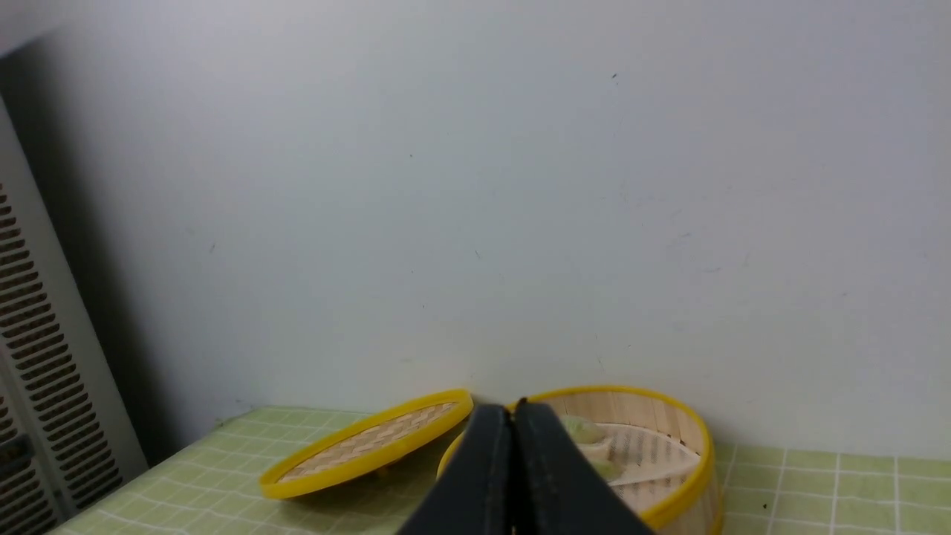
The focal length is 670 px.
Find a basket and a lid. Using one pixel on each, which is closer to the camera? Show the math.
Basket: pixel (651, 444), depth ≈ 69.9 cm
Lid: pixel (358, 441), depth ≈ 90.3 cm
Depths: 69.9 < 90.3
Answer: basket
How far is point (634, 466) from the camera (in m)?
0.670
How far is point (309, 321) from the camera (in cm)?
100.1
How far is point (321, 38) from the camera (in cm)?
81.5
